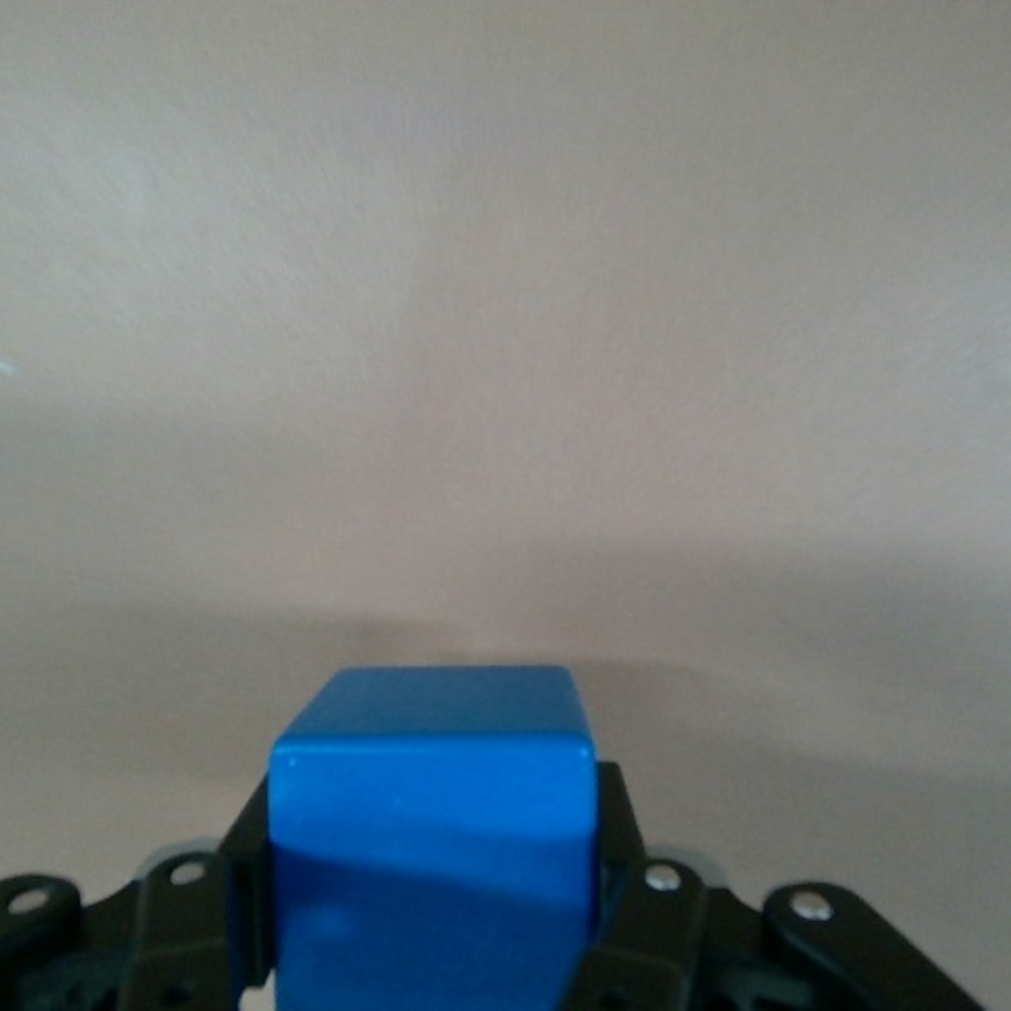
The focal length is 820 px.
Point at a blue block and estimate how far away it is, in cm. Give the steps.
Position in the image: (432, 816)
Endpoints: (272, 839), (595, 839)
Apparent size = 595 - 272 = 323 px
Real size: about 4.8 cm
Depth = focal length * real size / apparent size = 820 * 4.8 / 323 = 12.2 cm
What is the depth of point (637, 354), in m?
0.211
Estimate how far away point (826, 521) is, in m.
0.214
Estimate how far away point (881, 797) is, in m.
0.223
